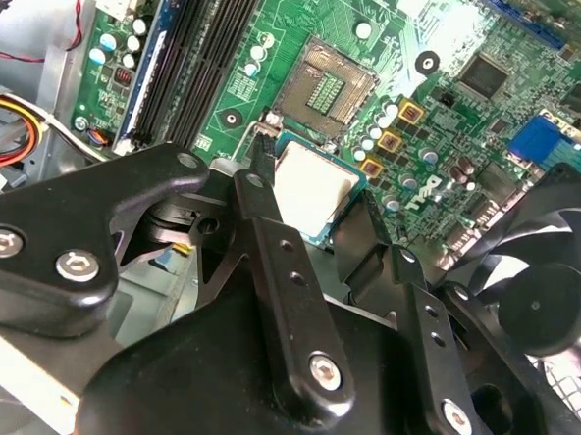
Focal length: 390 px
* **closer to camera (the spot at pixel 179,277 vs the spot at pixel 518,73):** The spot at pixel 518,73
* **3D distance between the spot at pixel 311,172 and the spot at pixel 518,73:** 0.13 m
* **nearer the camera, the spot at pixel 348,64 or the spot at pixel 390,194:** The spot at pixel 348,64
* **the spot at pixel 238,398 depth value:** 0.06 m
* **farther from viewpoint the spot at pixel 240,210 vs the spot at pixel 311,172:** The spot at pixel 311,172
